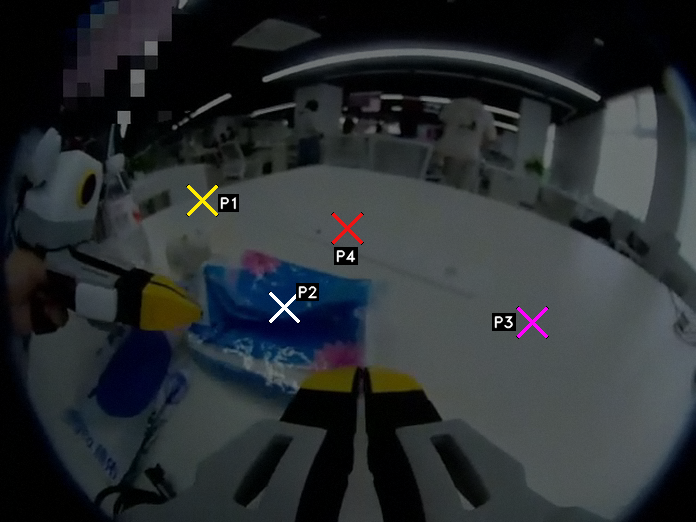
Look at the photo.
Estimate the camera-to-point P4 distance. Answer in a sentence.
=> Relative to the camera, point P4 sits at a depth of 0.367 m.
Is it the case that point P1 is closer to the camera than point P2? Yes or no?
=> no
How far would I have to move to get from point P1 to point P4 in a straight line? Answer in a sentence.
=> The distance of point P1 from point P4 is about 0.462 m.
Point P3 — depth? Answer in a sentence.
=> Looking through the camera, point P3 is about 0.195 m away.
